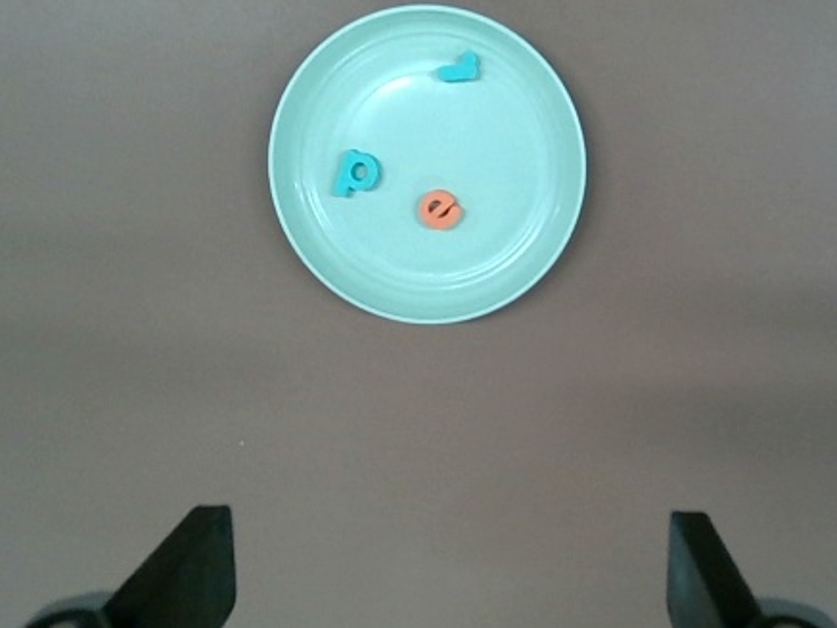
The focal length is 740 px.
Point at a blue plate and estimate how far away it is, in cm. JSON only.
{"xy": [445, 100], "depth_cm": 47.2}
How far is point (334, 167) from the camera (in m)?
0.481
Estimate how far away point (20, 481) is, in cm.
54.1
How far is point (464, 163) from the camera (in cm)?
47.9
